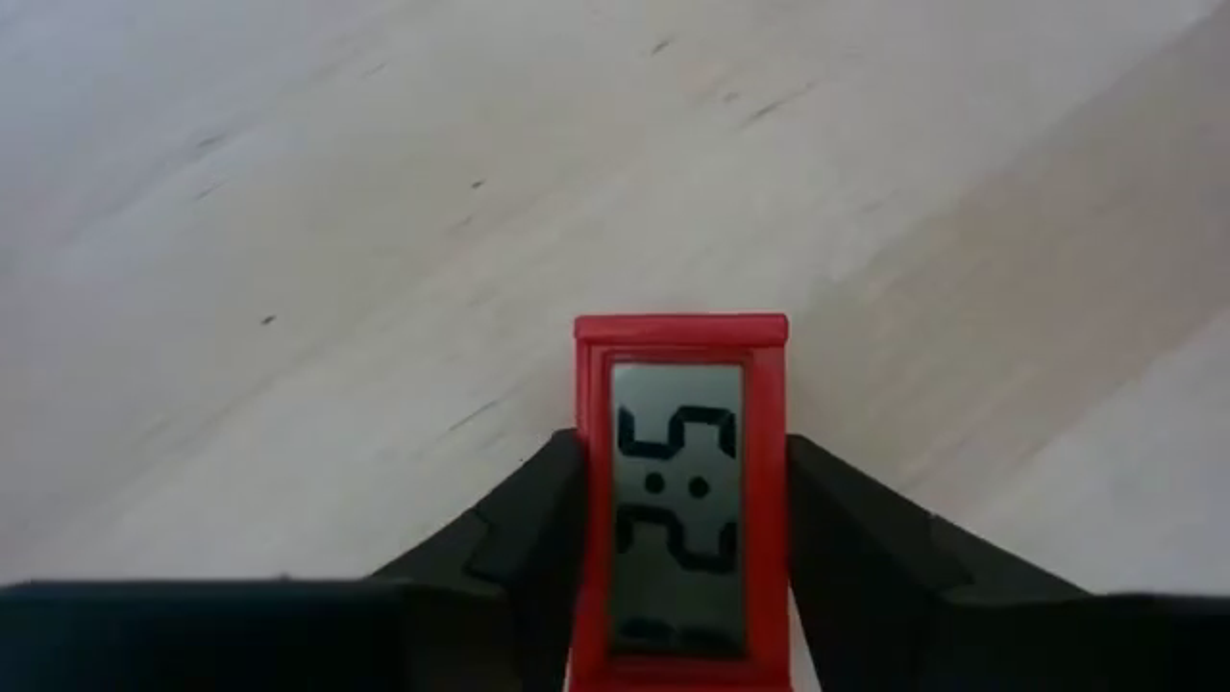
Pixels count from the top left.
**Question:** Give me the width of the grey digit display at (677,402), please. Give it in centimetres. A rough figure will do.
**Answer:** 2 centimetres

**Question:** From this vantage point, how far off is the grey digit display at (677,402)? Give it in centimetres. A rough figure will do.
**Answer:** 10 centimetres

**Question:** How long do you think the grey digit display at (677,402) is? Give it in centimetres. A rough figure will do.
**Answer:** 4 centimetres

